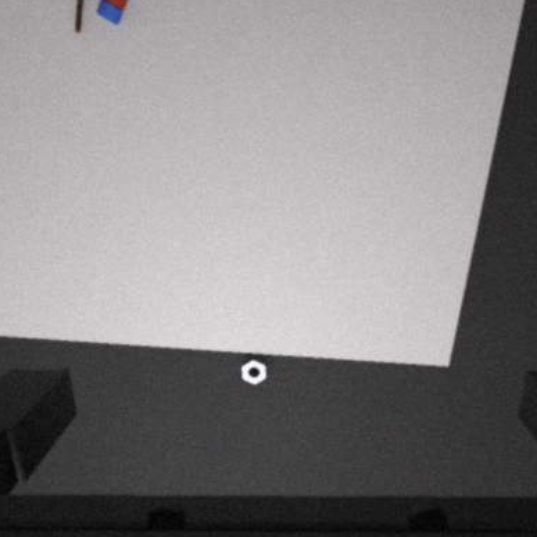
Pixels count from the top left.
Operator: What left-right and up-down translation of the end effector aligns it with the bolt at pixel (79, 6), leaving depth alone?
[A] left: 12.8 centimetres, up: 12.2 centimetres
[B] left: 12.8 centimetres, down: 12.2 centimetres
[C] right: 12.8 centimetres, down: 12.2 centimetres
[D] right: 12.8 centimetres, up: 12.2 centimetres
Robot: A
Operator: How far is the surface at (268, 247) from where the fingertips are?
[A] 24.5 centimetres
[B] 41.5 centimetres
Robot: A
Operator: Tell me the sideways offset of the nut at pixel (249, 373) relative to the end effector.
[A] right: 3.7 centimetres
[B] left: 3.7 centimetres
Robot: B
